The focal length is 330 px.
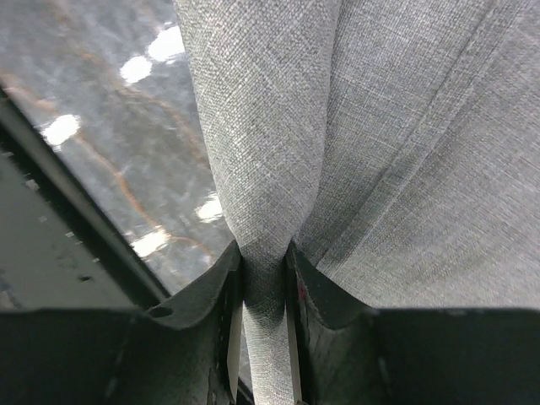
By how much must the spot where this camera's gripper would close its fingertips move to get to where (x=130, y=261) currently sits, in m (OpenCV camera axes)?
(-0.071, 0.010, 0.024)

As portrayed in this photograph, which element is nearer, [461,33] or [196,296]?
[196,296]

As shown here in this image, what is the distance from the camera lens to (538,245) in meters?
0.137

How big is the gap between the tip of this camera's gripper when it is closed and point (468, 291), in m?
0.096

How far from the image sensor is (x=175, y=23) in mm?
123

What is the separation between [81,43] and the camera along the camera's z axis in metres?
0.130

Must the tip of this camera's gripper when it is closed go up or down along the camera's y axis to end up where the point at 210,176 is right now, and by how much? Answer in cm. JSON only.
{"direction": "up", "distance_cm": 3.2}

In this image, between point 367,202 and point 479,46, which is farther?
point 367,202

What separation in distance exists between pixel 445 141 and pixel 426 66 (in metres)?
0.030

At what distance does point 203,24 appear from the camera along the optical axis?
3.85 inches

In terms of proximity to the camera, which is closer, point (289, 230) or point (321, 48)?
point (321, 48)

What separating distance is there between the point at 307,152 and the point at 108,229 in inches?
4.40

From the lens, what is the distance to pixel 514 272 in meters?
0.144

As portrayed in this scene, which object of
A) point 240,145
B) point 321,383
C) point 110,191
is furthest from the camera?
point 110,191

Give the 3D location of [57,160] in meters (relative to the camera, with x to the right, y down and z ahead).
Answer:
(-0.099, -0.020, 0.154)

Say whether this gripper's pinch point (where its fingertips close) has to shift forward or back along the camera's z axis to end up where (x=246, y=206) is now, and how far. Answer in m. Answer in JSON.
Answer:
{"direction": "back", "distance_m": 0.031}

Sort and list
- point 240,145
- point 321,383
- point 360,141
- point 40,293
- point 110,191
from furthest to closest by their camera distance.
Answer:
point 40,293 > point 110,191 > point 360,141 > point 240,145 > point 321,383

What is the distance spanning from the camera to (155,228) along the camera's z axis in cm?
16.1

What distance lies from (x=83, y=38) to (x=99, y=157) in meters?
0.049

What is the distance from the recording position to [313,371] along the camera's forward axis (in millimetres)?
70

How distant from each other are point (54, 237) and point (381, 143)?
16.7 centimetres

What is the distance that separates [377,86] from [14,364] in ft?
0.410

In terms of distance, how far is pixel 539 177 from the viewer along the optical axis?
127mm

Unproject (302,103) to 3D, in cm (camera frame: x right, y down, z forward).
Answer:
(1.1, -3.2, 10.7)

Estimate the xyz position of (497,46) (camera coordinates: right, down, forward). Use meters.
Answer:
(0.078, -0.053, 0.111)

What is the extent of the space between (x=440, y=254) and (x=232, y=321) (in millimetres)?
97

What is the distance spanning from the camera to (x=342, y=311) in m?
0.074
